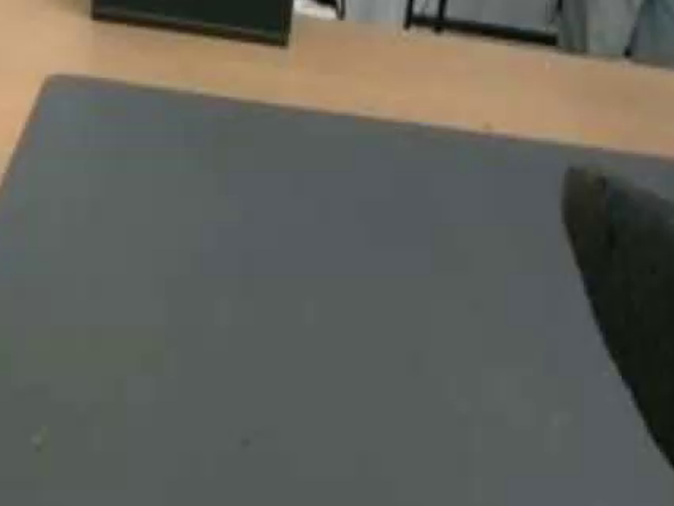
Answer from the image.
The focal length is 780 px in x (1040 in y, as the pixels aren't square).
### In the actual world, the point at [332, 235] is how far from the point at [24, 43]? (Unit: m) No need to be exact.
My estimate is 0.34 meters.

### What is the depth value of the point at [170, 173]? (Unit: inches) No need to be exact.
Its depth is about 20 inches.

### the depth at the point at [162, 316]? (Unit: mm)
The camera is 393 millimeters from the point at [162, 316].

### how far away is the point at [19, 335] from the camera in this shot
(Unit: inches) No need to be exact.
Its depth is about 14 inches.

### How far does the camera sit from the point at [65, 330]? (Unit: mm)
Roughly 368 millimeters from the viewpoint.

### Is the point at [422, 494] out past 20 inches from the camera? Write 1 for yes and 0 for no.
0

